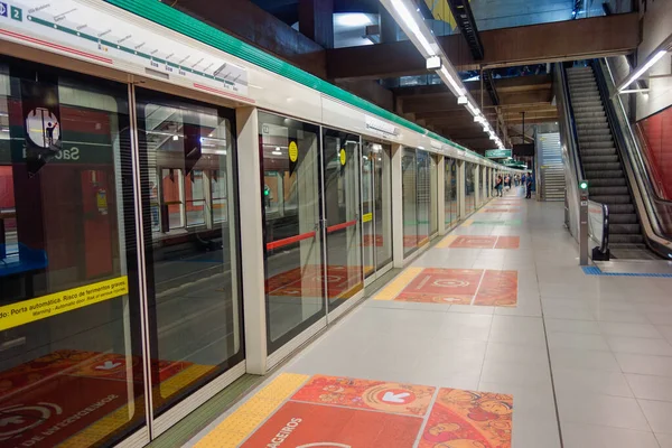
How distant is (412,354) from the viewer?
12.6ft

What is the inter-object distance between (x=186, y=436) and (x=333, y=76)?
8.16 m

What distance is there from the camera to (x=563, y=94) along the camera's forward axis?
496 inches

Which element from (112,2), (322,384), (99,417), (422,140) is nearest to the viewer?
(112,2)

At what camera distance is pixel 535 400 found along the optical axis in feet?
9.84

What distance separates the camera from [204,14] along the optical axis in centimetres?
603

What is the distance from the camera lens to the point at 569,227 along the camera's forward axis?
37.0ft

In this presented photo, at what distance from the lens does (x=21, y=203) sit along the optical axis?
3.04 metres

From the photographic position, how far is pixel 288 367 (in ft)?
12.0

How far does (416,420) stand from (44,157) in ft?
7.70

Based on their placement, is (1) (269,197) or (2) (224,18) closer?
(1) (269,197)

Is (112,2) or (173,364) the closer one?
(112,2)

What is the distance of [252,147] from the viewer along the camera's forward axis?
134 inches

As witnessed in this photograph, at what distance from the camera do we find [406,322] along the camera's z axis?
15.5 ft

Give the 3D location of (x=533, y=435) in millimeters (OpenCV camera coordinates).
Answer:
(1046, 1117, 2604)

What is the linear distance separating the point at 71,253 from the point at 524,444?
318 cm

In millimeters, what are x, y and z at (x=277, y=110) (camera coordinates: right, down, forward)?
(-434, -840, 3635)

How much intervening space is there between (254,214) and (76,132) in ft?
4.05

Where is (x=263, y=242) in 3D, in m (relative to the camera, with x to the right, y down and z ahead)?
(-0.52, 0.13, 3.54)

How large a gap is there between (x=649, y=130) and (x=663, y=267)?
3847mm

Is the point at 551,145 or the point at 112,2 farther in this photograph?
the point at 551,145

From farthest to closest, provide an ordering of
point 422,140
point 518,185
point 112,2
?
1. point 518,185
2. point 422,140
3. point 112,2

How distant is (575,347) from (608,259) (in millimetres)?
4273
